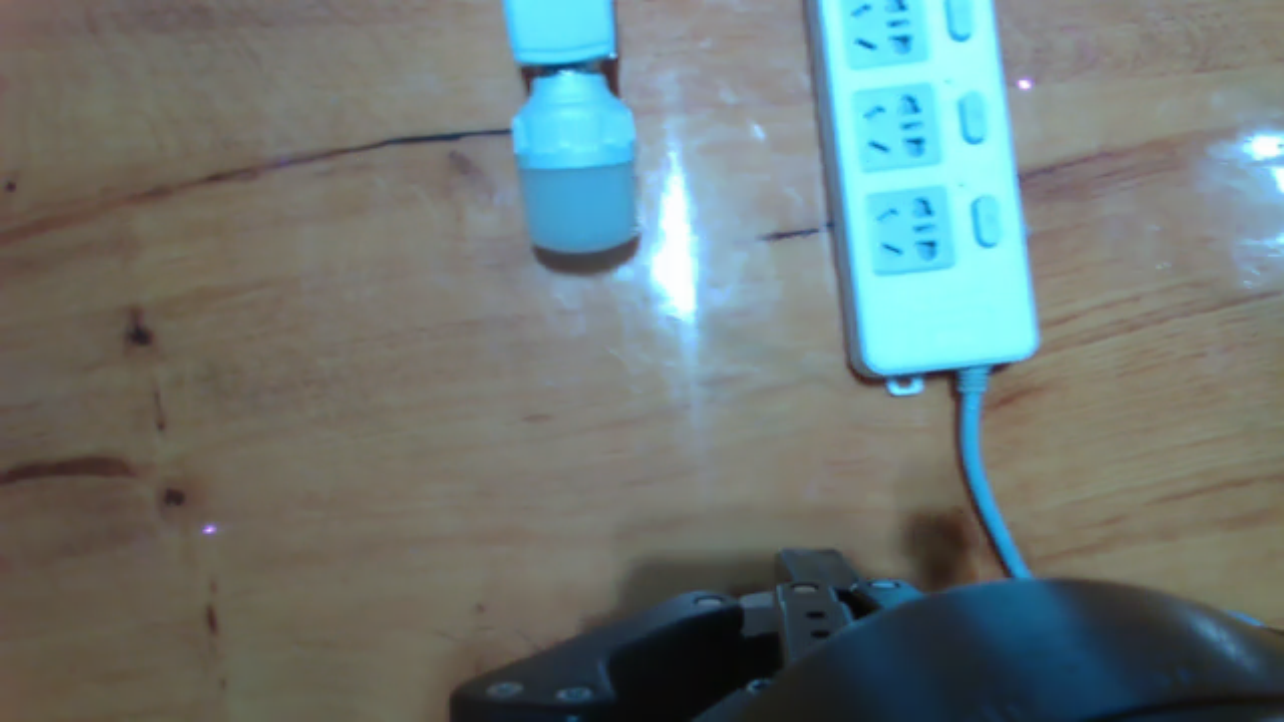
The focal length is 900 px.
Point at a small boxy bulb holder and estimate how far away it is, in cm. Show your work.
Position in the image: (572, 123)
Edge pixels: (512, 128), (632, 122)
Size in pixels = sqrt((632 - 512)**2 + (128 - 122)**2) = 120 px
Real size ~ 4.7 cm
Distance from the camera = focal length * real size / size in pixels = 900 * 4.7 / 120 = 35.2 cm
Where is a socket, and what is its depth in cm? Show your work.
Position in the image: (897, 123)
Edge pixels: (857, 132), (938, 123)
Size in pixels = sqrt((938 - 857)**2 + (132 - 123)**2) = 81 px
Real size ~ 3.3 cm
Distance from the camera = focal length * real size / size in pixels = 900 * 3.3 / 81 = 36.7 cm
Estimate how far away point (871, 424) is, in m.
0.398
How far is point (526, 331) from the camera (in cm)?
40.0
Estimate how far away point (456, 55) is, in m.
0.403
